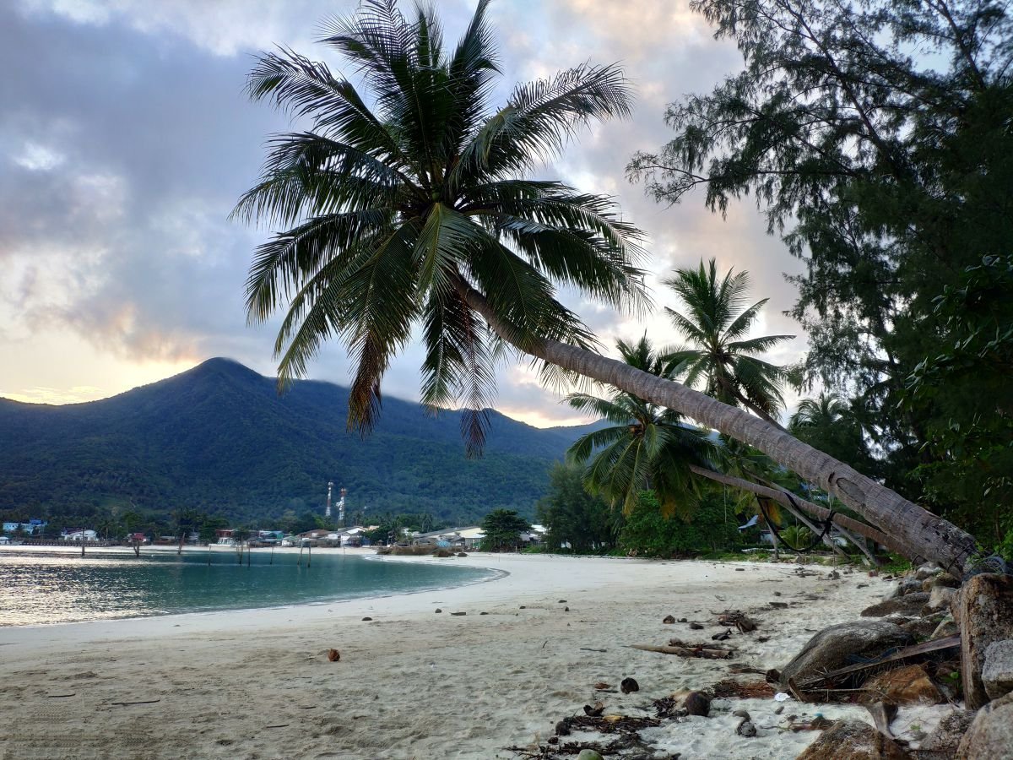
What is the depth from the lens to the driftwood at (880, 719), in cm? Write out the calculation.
Edges: (882, 700), (883, 735)
Actual size across the view ≈ 20.2 cm
Size in the image = √((883 − 882)² + (735 − 700)²) = 35 px
Focal length ≈ 590 px
Distance from the camera = focal length × actual size ÷ size in the image = 590 × 20.2 ÷ 35 = 340.5 cm
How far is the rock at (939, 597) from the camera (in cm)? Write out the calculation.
Edges: (926, 607), (955, 589)
Actual size across the view ≈ 38.5 cm
Size in the image = √((955 − 926)² + (607 − 589)²) = 34 px
Distance from the camera = focal length × actual size ÷ size in the image = 590 × 38.5 ÷ 34 = 668.1 cm
